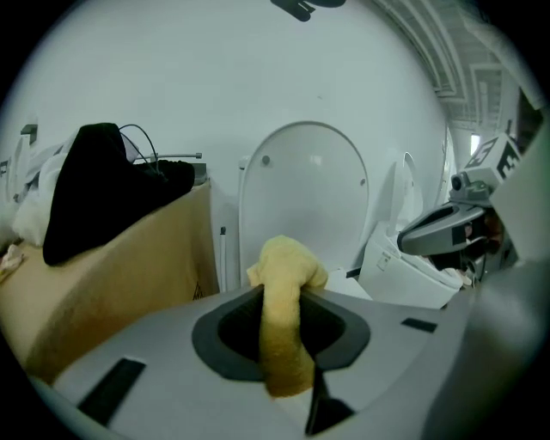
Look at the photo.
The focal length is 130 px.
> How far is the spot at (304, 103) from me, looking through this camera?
~40.0 cm.
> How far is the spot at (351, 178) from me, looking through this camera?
~29.6 cm.
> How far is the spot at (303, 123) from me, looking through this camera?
~22.9 cm.
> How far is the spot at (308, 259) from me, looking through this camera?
~11.0 cm.
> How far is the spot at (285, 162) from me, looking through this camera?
~23.9 cm.
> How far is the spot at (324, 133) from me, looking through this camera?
~24.8 cm.
